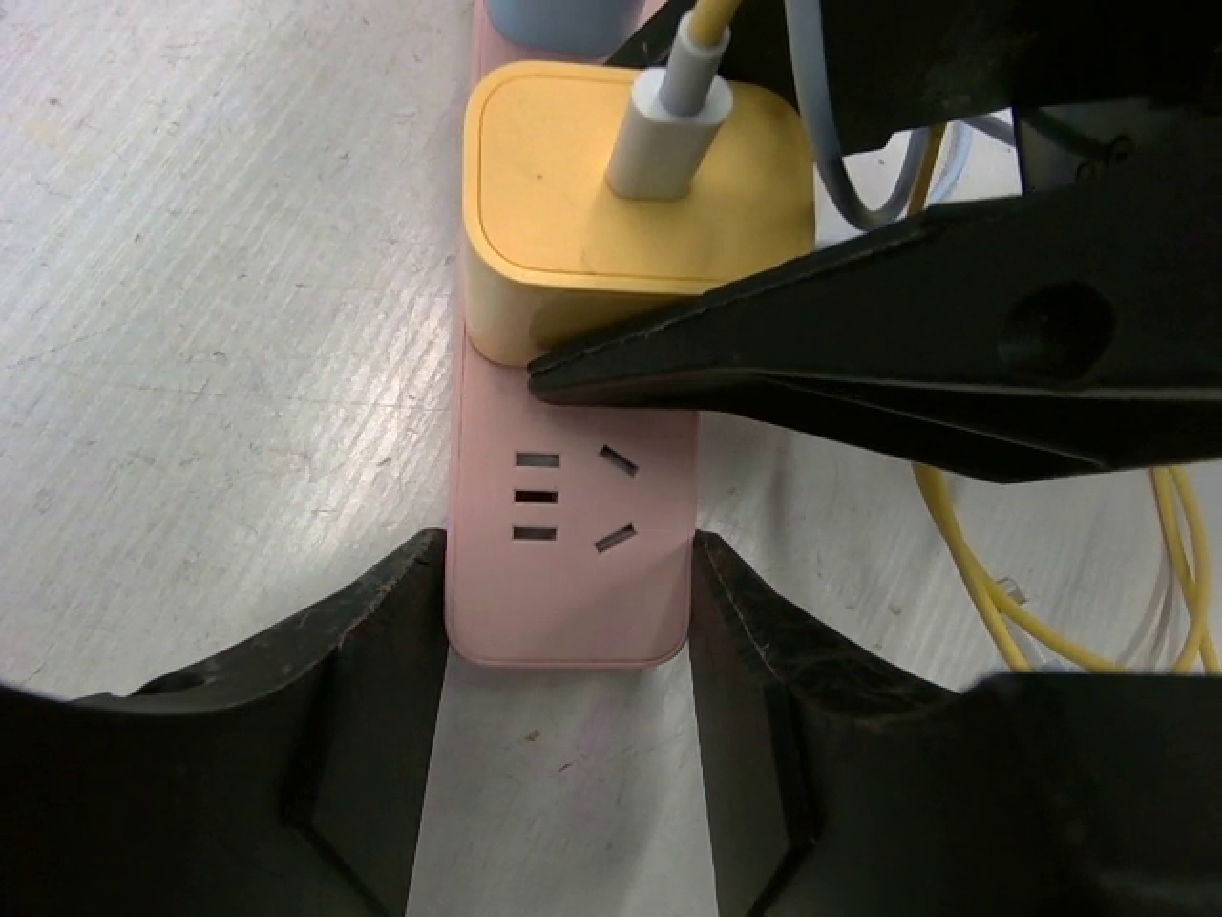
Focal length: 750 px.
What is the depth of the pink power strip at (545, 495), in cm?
13.3
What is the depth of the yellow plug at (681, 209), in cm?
9.3
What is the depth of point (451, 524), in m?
0.129
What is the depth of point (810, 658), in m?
0.084
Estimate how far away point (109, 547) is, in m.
0.141
